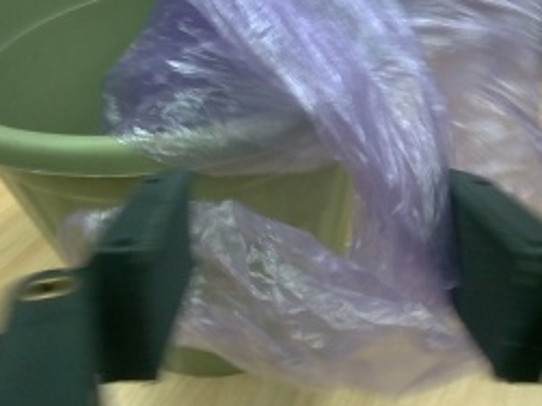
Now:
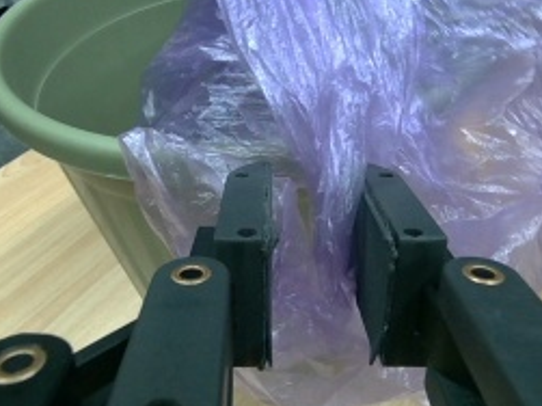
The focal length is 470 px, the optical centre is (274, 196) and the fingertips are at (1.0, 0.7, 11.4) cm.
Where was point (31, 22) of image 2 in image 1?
out of view
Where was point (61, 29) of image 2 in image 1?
out of view
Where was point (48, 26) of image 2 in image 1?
out of view
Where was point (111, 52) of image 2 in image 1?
[47, 51]
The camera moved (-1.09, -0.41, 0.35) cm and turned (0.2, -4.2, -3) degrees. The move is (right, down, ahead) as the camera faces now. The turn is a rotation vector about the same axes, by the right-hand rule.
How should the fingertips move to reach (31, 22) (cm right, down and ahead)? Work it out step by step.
Match in image 1: out of view, so can't triangulate
Depth ≈ 22.2 cm
Right of the camera = (x - centre x) × depth / focal length = (31 - 274) × 22.2 / 470 = -11.5 cm
Down from the camera = (y - centre y) × depth / focal length = (22 - 196) × 22.2 / 470 = -8.2 cm
From the fingertips = (right, down, depth) - fingertips = (-11.5, -8.2, 22.2) - (1.0, 0.7, 11.4) = (-12.5, -8.9, 10.8) cm
Would the fingertips close on that exact spot? no
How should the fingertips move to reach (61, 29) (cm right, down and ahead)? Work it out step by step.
Match in image 1: out of view, so can't triangulate
Depth ≈ 24.1 cm
Right of the camera ≈ -11.0 cm
Down from the camera ≈ -8.7 cm
From the fingertips = (right, down, depth) - fingertips = (-11.0, -8.7, 24.1) - (1.0, 0.7, 11.4) = (-12.0, -9.4, 12.7) cm
Would the fingertips close on that exact spot? no
